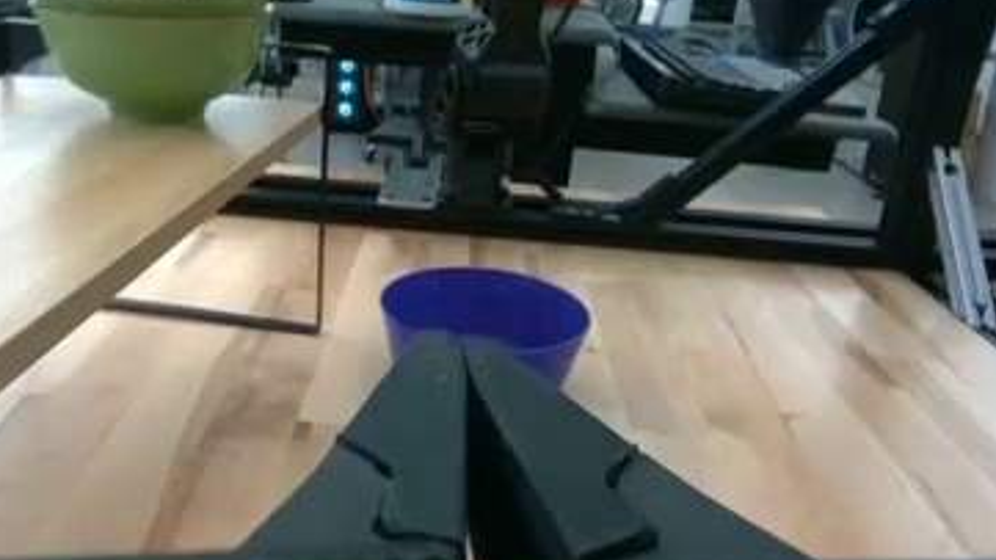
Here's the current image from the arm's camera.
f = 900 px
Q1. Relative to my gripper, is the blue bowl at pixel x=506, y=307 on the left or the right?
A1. right

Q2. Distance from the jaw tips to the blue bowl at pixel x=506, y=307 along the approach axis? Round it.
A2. 40 cm

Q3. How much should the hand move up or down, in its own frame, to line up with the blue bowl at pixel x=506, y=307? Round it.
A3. 18 cm down

